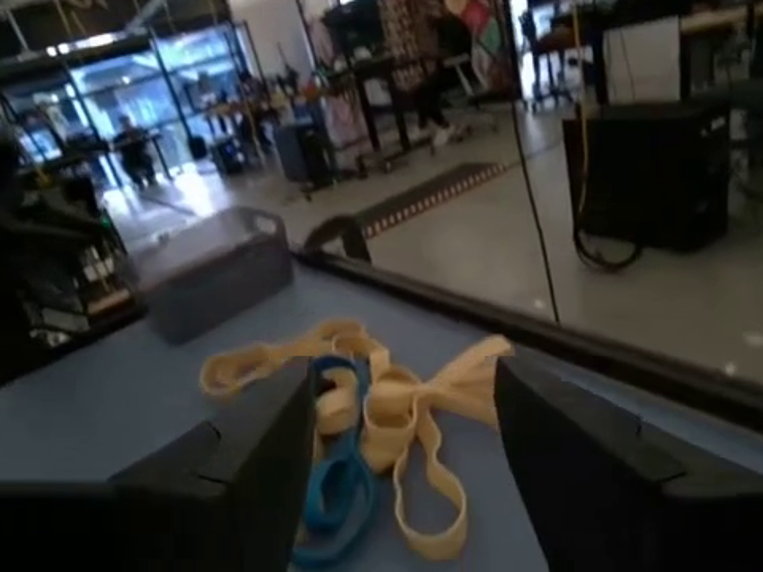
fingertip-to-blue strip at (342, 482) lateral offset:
left: 2.3 cm
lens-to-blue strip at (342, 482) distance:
31.8 cm
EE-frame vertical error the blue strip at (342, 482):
down: 16.8 cm
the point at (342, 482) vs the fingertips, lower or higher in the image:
lower
